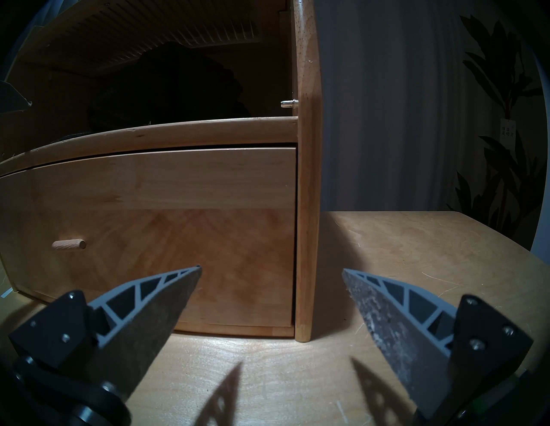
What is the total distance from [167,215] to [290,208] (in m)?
0.081

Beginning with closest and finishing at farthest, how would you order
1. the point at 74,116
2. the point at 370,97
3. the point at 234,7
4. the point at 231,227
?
the point at 231,227
the point at 234,7
the point at 74,116
the point at 370,97

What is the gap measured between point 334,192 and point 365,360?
0.894 metres

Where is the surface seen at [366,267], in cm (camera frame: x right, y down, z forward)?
(12.6, 7.5, 27.0)

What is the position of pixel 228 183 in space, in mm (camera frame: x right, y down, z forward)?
(-26, -17, 126)

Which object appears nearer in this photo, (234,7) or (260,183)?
(260,183)

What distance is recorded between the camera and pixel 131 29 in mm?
227

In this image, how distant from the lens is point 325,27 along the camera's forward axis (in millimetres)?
793

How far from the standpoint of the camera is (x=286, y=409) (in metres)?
0.114

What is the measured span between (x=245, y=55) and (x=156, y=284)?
14.74 inches

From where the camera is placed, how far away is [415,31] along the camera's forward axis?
30.09 inches

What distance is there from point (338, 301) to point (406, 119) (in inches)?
39.64

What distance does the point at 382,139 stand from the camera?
2.981 ft

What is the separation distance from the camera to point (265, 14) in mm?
223

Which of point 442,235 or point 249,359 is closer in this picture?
point 249,359

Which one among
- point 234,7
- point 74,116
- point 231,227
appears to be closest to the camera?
point 231,227

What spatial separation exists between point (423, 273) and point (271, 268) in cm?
22.7

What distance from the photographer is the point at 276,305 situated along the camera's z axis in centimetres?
15.7

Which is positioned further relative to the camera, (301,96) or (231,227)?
(231,227)

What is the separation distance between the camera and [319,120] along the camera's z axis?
11.4 cm

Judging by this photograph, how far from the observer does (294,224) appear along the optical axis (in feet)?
0.437

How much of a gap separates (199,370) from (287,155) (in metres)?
0.166

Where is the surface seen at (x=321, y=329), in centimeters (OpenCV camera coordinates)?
(4.4, 10.6, 17.8)
